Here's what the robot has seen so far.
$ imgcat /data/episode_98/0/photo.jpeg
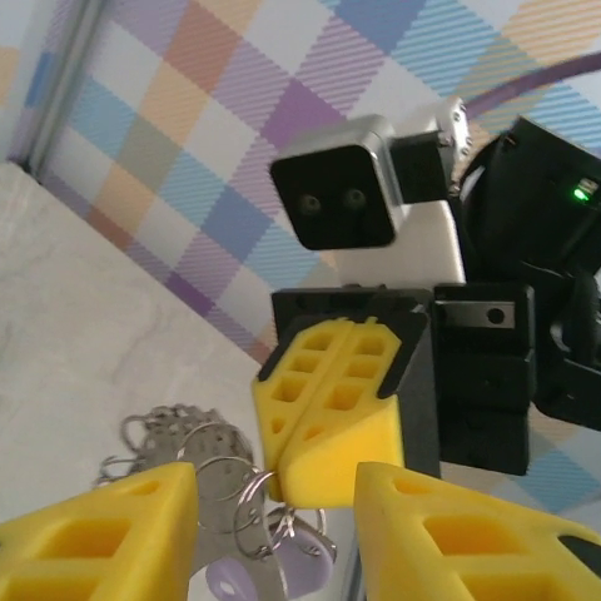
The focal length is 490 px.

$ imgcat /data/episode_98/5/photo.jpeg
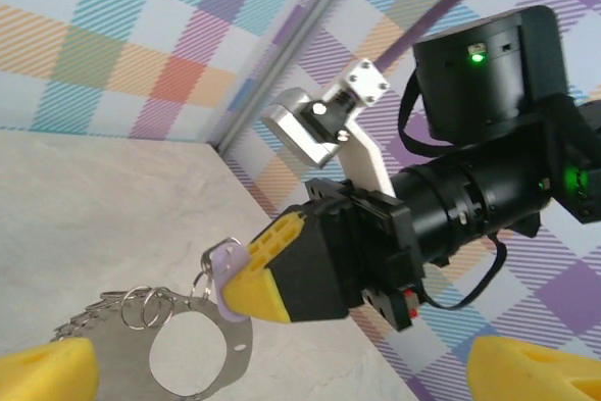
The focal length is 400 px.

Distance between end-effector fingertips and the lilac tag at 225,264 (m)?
Around 0.137 m
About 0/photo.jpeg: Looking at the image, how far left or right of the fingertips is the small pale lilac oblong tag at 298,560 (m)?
Right 0.007 m
